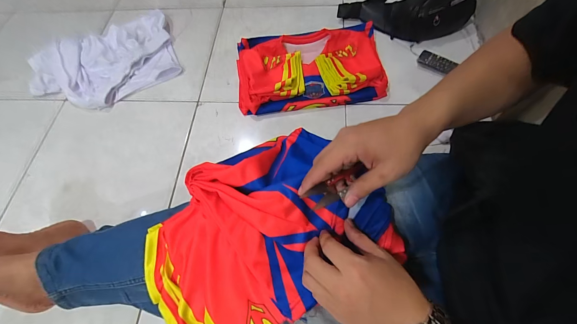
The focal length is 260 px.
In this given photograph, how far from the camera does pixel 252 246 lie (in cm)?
33.5

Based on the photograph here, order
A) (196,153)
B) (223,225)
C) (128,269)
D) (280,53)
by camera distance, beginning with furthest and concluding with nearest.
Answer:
(280,53) > (196,153) > (128,269) > (223,225)

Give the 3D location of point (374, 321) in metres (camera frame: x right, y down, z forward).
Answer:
(0.085, 0.157, 0.259)

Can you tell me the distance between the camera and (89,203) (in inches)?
23.68

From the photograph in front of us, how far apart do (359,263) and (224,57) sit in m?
0.704

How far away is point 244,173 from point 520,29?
37.8 centimetres

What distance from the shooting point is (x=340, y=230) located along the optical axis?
13.30 inches

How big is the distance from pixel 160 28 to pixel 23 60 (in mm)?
441

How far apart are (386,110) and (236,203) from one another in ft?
1.636

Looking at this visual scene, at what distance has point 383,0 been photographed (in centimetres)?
80.0

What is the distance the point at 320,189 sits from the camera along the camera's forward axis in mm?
298

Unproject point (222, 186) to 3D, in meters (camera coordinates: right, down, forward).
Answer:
(-0.089, 0.033, 0.355)

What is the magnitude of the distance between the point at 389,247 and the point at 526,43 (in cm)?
28.8

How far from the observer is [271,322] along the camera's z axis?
1.083ft

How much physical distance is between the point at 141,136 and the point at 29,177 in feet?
0.880

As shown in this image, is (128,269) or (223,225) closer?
(223,225)

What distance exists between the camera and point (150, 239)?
38.3 cm

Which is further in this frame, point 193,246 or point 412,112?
point 193,246

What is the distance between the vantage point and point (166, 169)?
64.8cm

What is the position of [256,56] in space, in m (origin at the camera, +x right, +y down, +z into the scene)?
(-0.090, -0.296, 0.741)

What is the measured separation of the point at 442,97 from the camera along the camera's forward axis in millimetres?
304

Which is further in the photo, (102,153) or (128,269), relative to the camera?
(102,153)

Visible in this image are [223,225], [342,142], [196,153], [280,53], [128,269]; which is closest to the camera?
[342,142]
